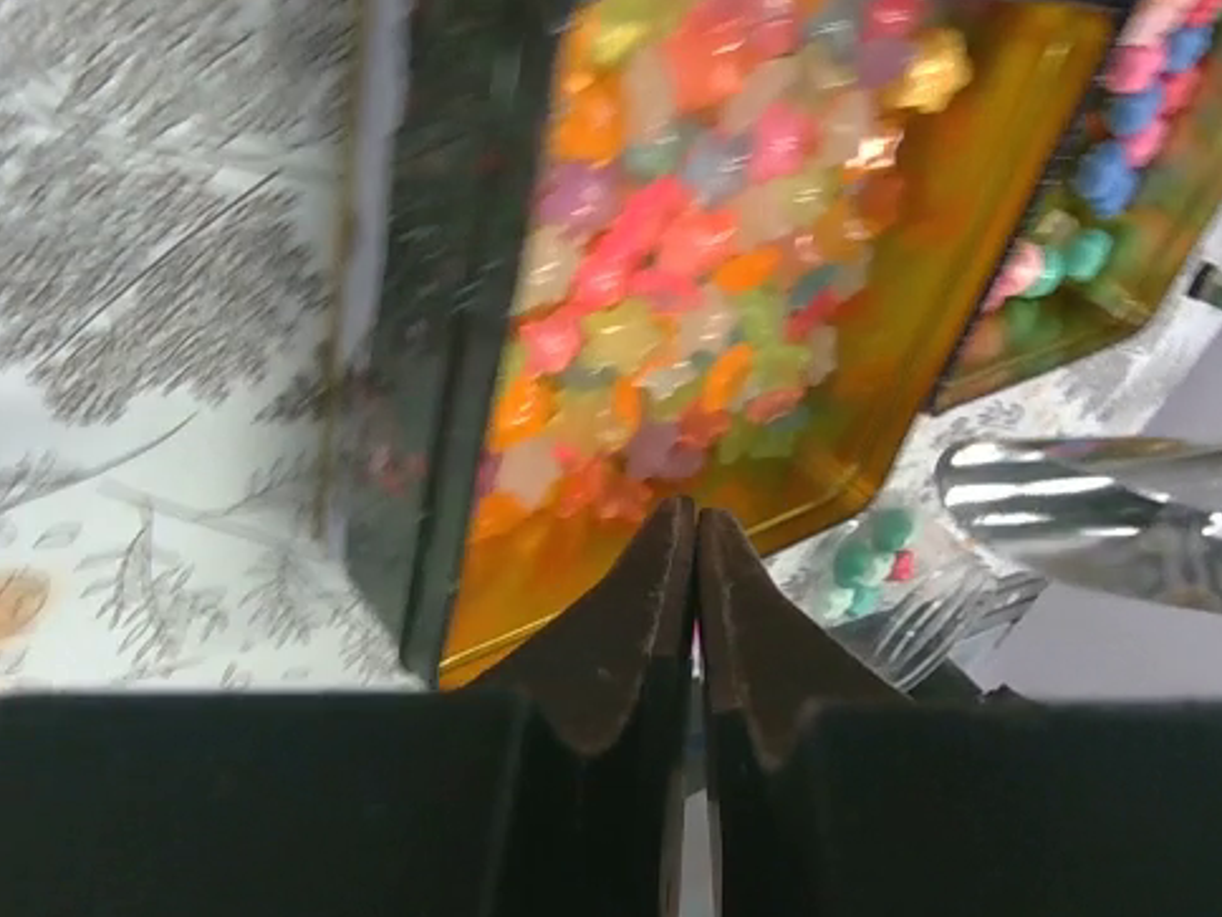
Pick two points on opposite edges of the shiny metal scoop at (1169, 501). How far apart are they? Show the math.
Physical size ~ 4.1 cm
Edges: (1168, 603), (1170, 439)
Size in the image = sqrt((1170 - 1168)**2 + (603 - 439)**2) = 164 px
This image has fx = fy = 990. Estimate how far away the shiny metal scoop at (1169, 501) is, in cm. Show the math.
Depth = focal length * physical size / size in the image = 990 * 4.1 / 164 = 24.7 cm
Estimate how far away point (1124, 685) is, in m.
0.880
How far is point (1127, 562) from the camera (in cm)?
24.2
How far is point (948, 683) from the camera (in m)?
0.680
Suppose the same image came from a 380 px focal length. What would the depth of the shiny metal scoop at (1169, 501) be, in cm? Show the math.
Depth = focal length * physical size / size in the image = 380 * 4.1 / 164 = 9.5 cm
